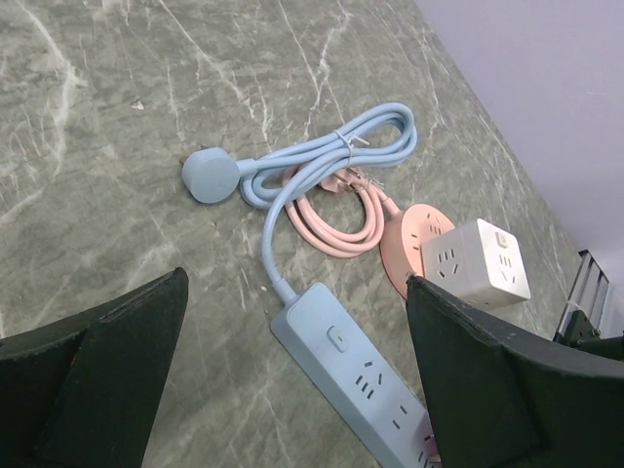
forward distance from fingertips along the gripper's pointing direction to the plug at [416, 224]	6.1 inches
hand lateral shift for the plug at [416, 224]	4.1 inches to the right
